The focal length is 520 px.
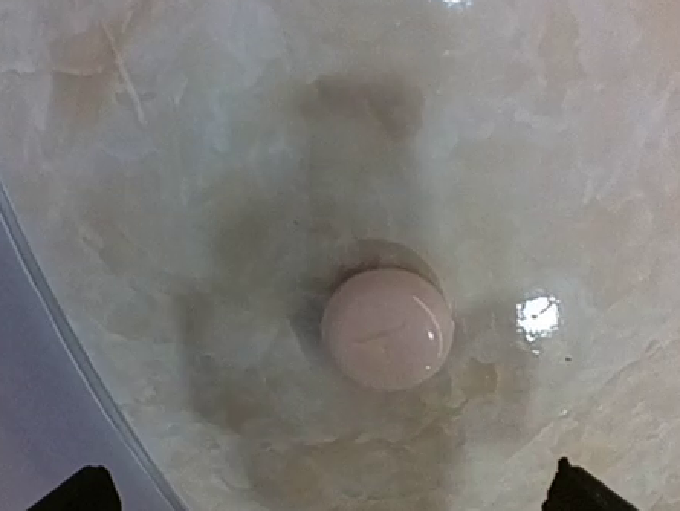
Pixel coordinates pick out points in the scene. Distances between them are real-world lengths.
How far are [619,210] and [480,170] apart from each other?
0.057 metres

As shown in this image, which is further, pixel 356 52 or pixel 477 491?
pixel 477 491

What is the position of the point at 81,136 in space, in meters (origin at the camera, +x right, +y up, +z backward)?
(-0.106, 0.048, -0.192)

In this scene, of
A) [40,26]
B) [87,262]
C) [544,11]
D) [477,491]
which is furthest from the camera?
[477,491]

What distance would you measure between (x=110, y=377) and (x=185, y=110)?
0.139 m

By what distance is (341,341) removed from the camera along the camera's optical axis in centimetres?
18.9

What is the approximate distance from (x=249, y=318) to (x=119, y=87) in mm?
107

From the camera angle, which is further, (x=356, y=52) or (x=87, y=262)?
(x=87, y=262)

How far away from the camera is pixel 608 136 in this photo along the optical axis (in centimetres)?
16.6

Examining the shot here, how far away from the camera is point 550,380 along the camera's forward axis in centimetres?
20.5

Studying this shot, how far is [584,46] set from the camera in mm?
156

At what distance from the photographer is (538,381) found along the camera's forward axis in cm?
20.6

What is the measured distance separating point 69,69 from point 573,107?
0.193m

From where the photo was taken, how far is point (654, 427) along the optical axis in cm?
20.9

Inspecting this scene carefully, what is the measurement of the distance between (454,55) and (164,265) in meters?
0.140

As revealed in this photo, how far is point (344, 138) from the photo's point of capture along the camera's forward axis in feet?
0.589

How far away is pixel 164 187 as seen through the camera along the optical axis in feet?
0.641

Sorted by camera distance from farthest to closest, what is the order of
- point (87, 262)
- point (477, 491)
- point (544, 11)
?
point (477, 491)
point (87, 262)
point (544, 11)

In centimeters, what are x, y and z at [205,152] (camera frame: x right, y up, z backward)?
(-5.0, 3.9, -18.8)

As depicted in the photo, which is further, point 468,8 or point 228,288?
point 228,288

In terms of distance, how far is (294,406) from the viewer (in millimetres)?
227

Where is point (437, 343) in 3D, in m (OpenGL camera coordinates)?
(0.036, -0.032, -0.186)

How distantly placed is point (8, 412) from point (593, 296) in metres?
0.280
